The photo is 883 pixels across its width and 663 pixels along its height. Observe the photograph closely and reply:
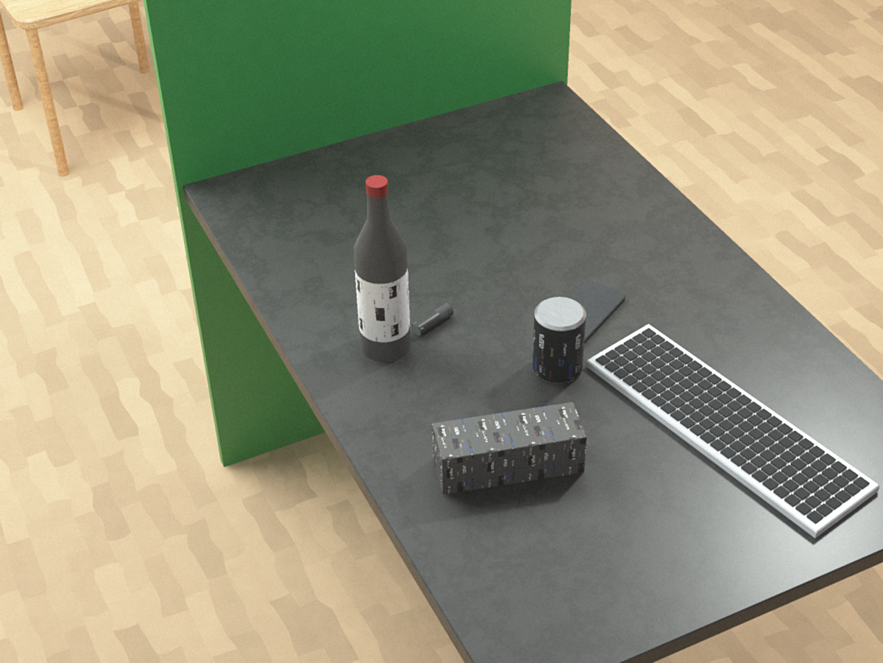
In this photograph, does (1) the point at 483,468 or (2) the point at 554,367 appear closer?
(1) the point at 483,468

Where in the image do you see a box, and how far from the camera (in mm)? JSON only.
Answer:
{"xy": [508, 448], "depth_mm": 1893}

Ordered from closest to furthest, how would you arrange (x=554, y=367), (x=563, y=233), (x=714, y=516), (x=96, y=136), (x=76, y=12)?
(x=714, y=516) < (x=554, y=367) < (x=563, y=233) < (x=76, y=12) < (x=96, y=136)

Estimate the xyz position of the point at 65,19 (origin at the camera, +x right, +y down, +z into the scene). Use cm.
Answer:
(-92.4, -76.5, 349.1)

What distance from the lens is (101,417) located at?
3.060m

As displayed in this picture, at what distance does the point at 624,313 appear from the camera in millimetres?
2204

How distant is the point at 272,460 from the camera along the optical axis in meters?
2.954

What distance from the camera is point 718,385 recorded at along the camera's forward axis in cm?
205.3

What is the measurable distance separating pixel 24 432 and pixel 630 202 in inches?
55.93

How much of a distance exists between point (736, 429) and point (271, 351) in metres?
1.115

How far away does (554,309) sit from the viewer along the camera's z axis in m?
2.044

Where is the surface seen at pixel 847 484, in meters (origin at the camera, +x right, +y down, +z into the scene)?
(0.544, 0.205, 1.908)

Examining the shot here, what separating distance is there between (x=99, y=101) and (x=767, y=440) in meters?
2.629

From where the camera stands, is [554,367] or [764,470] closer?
[764,470]

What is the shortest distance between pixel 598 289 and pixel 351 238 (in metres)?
0.425

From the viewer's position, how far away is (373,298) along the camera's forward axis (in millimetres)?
2049

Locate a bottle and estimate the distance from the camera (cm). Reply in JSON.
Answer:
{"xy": [382, 280], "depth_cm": 202.5}

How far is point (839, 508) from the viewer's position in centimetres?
187.5

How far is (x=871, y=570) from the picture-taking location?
2711 millimetres
